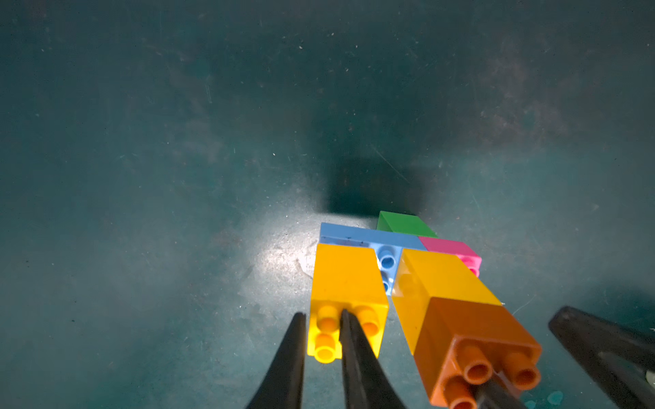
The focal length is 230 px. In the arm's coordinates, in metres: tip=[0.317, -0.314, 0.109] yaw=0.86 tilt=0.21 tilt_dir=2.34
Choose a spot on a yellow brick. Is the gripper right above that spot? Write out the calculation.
Yellow brick: pixel (345, 272)
Spot straight below the gripper: (324, 329)
Offset right in the picture: about 0.010 m
Offset up in the picture: about 0.016 m
Picture right, in the arm's axes = (cos(yaw), sin(yaw)) = (cos(0.86), sin(0.86)) = (0.652, 0.758)
Picture up, in the arm's axes = (-sin(yaw), cos(yaw)) = (-0.758, 0.652)
Move = offset right * picture right + offset up * picture up = 0.010 * (0.652, 0.758) + 0.016 * (-0.758, 0.652) = (-0.006, 0.018) m
Goal = tip + move = (0.317, -0.314) + (-0.006, 0.018) = (0.311, -0.296) m
Length of the move = sqrt((-0.006)^2 + 0.018^2) = 0.019 m
Lined up (within 0.02 m)? 0.019 < 0.02, so yes
